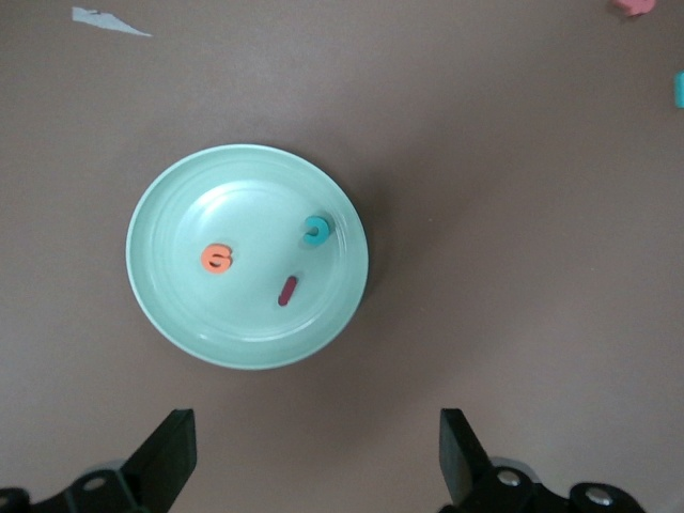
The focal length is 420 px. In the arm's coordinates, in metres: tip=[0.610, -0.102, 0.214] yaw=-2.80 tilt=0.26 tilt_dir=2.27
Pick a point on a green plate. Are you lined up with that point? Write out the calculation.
Green plate: at (246, 198)
Going straight down, the gripper lands at: (309, 252)
Error right in the picture ≈ -0.051 m
Error up in the picture ≈ 0.050 m
Picture right, in the arm's axes = (cos(yaw), sin(yaw)) = (cos(-2.80), sin(-2.80)) = (-0.942, -0.335)
Picture up, in the arm's axes = (-sin(yaw), cos(yaw)) = (0.335, -0.942)
Move = error right × picture right + error up × picture up = -0.051 × (-0.942, -0.335) + 0.050 × (0.335, -0.942) = (0.065, -0.030) m
Goal = tip + move = (0.610, -0.102) + (0.065, -0.030) = (0.675, -0.132) m
Distance to move = √(0.065² + (-0.030)²) = 0.072 m
Lined up (within 0.02 m)? 0.072 ≥ 0.02, so no
